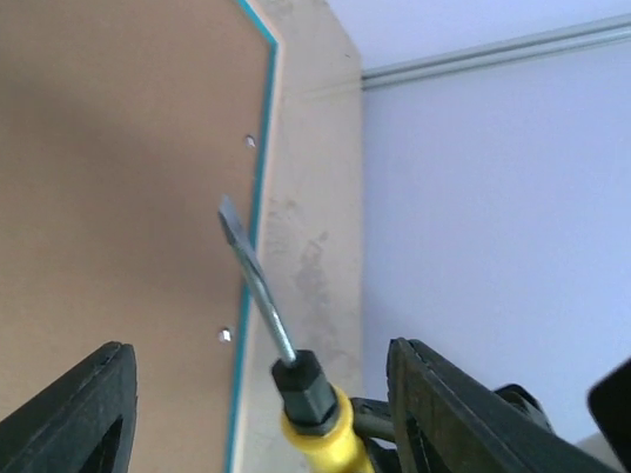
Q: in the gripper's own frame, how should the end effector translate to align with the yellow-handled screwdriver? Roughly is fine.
right: 1 centimetre; down: 2 centimetres
